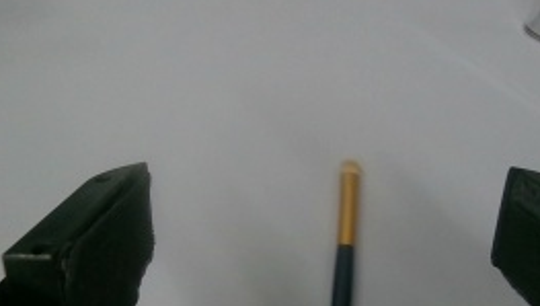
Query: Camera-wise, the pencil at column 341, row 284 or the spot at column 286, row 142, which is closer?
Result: The pencil at column 341, row 284
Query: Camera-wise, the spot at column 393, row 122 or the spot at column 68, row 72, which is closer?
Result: The spot at column 393, row 122
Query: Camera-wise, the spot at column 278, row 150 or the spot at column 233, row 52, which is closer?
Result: The spot at column 278, row 150
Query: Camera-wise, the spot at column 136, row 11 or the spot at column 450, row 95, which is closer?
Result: The spot at column 450, row 95
